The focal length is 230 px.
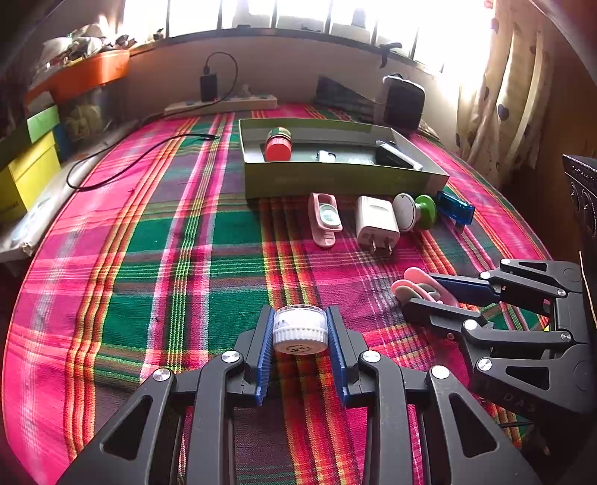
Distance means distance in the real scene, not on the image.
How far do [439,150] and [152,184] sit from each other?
56.4 cm

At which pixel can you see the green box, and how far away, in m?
(335, 182), 0.204 m

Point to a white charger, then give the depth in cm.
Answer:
(377, 222), 16.6 cm

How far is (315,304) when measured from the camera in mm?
136

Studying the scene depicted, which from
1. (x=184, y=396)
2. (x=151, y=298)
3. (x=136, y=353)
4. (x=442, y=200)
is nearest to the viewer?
(x=184, y=396)

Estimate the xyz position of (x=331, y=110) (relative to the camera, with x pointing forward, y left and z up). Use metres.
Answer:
(0.498, -0.086, 0.364)

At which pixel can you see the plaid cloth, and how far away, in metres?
(168, 242), 0.157 metres

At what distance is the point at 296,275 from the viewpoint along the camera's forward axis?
15.0 cm

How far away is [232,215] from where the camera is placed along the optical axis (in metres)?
0.18

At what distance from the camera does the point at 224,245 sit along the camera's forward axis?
16.0 cm

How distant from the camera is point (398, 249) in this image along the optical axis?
17.7 centimetres

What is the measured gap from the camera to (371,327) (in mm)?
129

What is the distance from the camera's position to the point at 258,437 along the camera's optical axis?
82 millimetres

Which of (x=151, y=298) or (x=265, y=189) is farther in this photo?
(x=265, y=189)

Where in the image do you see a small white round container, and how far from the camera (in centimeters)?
[300, 330], 9.9 centimeters

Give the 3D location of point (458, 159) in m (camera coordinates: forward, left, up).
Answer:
(0.422, -0.385, 0.228)

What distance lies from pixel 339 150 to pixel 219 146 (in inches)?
6.51

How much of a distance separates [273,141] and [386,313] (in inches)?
7.83

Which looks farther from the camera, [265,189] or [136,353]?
[265,189]

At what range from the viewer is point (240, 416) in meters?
0.09

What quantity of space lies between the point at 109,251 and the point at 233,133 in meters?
0.26
